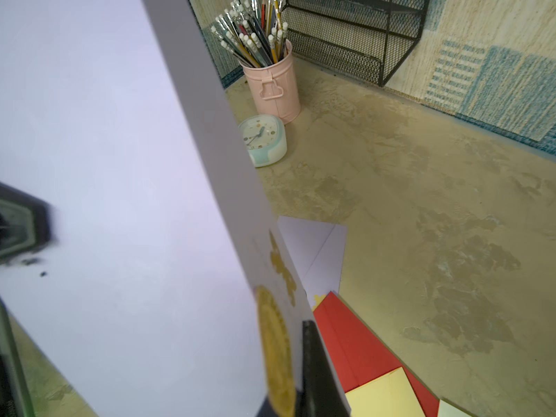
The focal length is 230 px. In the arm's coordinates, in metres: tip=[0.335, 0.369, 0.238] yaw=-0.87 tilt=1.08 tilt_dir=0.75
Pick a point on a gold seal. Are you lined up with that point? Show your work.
Gold seal: pixel (276, 354)
Where the gripper would land, going straight down: (319, 368)
Offset right in the image ≈ -0.005 m
Offset up in the image ≈ -0.008 m (measured parallel to the ground, though from here the point appears above the landing spot)
Image right, in the arm's axes = (cos(yaw), sin(yaw)) = (cos(-0.87), sin(-0.87)) = (0.645, -0.764)
Image up, in the arm's axes = (-sin(yaw), cos(yaw)) = (0.764, 0.645)
Move = offset right × image right + offset up × image up = -0.005 × (0.645, -0.764) + (-0.008) × (0.764, 0.645) = (-0.009, -0.001) m
New position = tip + move = (0.335, 0.369) + (-0.009, -0.001) = (0.326, 0.368) m
Length of the move = √((-0.009)² + (-0.001)²) = 0.009 m
Lined up (within 0.02 m)? 0.009 < 0.02, so yes
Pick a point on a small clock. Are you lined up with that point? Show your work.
Small clock: pixel (263, 141)
Where the gripper would land, going straight down: (319, 368)
Offset right in the image ≈ -0.086 m
Offset up in the image ≈ 0.316 m
Image right, in the arm's axes = (cos(yaw), sin(yaw)) = (cos(-0.87), sin(-0.87)) = (0.645, -0.764)
Image up, in the arm's axes = (-sin(yaw), cos(yaw)) = (0.764, 0.645)
Move = offset right × image right + offset up × image up = -0.086 × (0.645, -0.764) + 0.316 × (0.764, 0.645) = (0.186, 0.270) m
New position = tip + move = (0.335, 0.369) + (0.186, 0.270) = (0.521, 0.639) m
Length of the move = √(0.186² + 0.270²) = 0.328 m
Lined up (within 0.02 m)? 0.328 ≥ 0.02, so no
